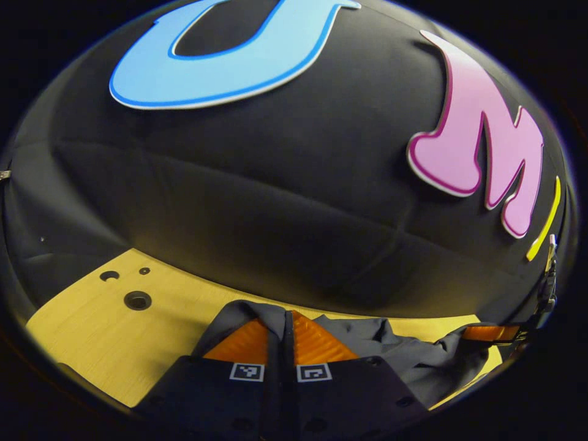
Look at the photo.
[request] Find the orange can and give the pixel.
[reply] I can't answer that: there isn't an orange can in the photo.
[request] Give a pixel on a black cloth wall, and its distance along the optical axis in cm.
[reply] <270, 184>, 19.5 centimeters
